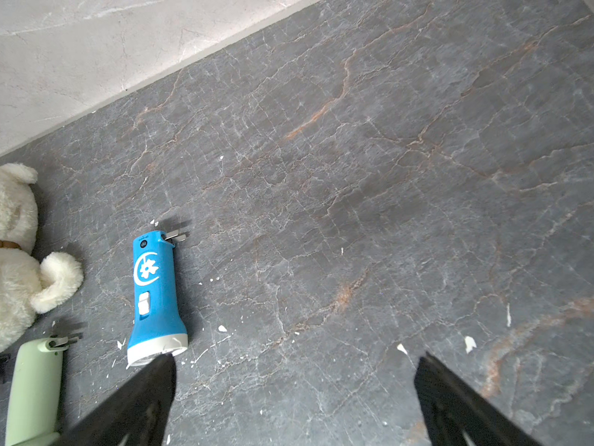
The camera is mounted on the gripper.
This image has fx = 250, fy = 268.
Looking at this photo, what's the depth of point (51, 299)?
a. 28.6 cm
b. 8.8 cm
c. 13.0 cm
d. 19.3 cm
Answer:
a
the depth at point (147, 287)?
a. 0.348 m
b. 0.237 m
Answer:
b
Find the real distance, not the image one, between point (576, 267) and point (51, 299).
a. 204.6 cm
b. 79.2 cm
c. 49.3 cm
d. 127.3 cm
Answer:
c
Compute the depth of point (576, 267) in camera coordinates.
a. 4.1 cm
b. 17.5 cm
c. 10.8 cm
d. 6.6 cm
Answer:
b
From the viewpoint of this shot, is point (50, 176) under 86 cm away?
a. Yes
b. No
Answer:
a
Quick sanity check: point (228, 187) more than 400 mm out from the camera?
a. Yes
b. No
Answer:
b
